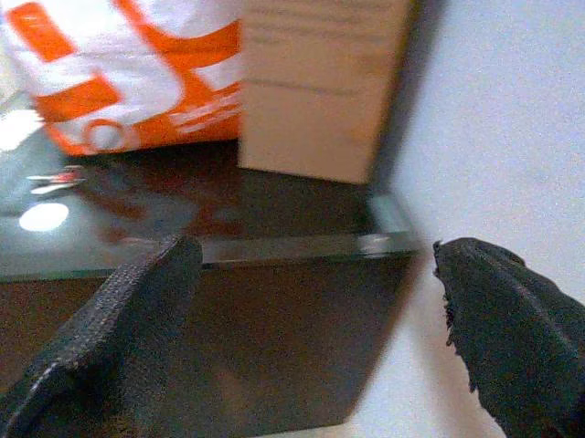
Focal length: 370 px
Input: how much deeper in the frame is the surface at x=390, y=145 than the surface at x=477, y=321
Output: 15.4 inches
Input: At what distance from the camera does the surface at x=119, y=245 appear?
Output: 15.7 inches
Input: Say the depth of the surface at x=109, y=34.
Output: 16.4 inches
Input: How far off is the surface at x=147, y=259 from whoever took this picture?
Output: 3.1 inches
